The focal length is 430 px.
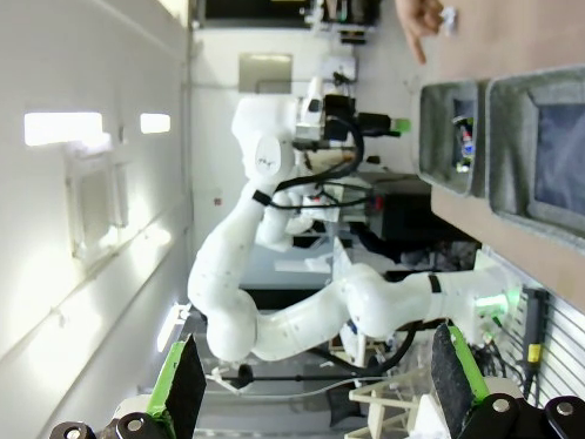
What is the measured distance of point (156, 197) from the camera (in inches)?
185.74

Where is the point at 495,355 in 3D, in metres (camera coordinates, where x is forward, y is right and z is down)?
(0.923, 0.486, 0.322)

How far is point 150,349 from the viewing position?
4.200 m

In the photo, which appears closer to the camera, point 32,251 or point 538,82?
point 538,82

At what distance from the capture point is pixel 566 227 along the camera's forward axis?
0.536 meters

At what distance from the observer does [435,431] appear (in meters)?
1.064

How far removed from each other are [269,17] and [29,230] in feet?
17.336

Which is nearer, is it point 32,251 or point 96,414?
point 32,251

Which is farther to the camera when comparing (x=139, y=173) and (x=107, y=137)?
(x=139, y=173)

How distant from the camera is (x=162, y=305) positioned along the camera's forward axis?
4710 millimetres

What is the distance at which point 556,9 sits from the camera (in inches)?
20.63

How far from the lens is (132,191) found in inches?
153.59

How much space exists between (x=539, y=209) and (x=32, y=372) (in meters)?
2.531

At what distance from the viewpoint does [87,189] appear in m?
2.970

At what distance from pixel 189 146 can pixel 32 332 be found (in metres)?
4.495

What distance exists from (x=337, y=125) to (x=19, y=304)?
208.6 cm

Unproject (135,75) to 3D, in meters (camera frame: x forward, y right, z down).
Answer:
(3.994, -1.570, -1.452)
